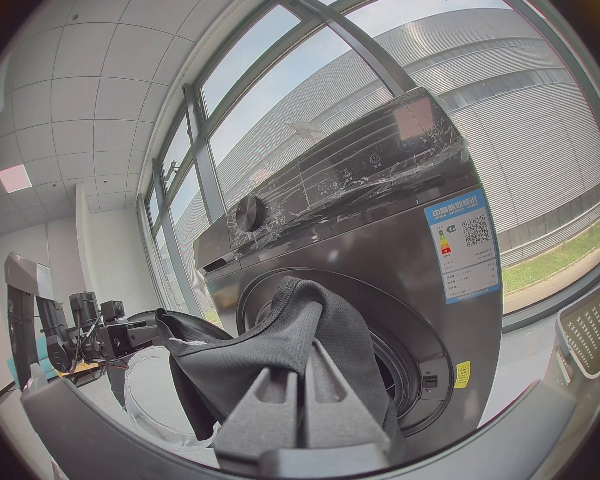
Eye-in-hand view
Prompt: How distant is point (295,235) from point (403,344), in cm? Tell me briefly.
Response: Straight-line distance, point (403,344) to point (295,235): 21 centimeters.

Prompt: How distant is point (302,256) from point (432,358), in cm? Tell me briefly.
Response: Straight-line distance, point (432,358) to point (302,256): 23 centimeters.

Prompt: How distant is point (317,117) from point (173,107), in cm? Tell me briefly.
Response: Straight-line distance, point (173,107) to point (317,117): 206 centimeters.

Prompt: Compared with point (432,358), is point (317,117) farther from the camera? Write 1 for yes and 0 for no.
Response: 1

